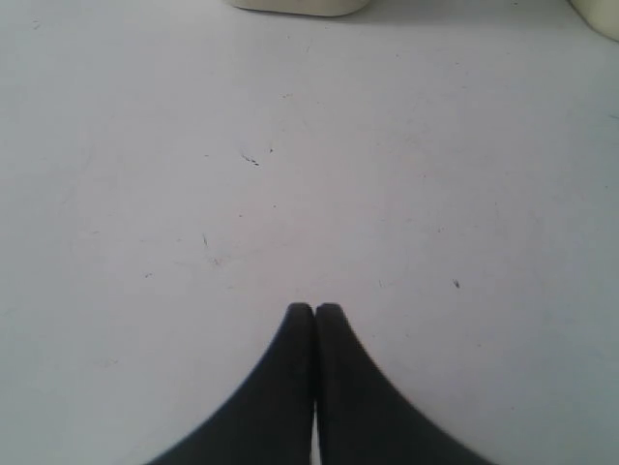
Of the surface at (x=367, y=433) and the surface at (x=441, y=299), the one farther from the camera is the surface at (x=441, y=299).
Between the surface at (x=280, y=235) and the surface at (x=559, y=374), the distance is 15 centimetres.
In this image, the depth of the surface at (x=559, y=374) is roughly 22 centimetres.
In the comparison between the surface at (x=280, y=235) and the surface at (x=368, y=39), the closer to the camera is the surface at (x=280, y=235).
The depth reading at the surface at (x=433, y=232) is 28 centimetres.
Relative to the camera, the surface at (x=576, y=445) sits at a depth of 20 centimetres.
